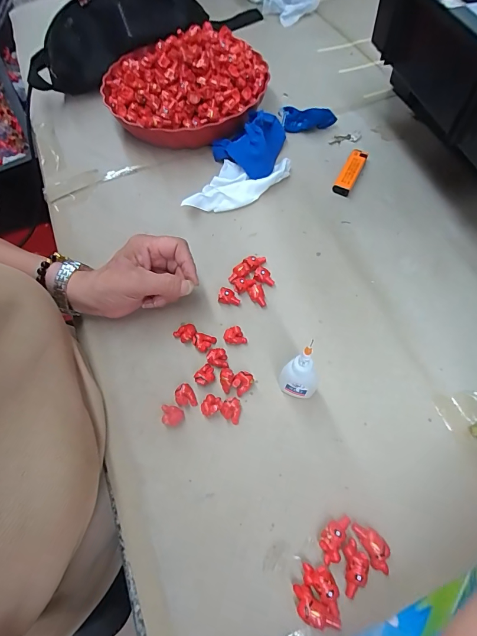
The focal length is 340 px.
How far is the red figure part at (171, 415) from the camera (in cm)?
33.2
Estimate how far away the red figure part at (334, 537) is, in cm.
28.2
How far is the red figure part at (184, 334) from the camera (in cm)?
37.0
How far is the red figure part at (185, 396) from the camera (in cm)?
33.9
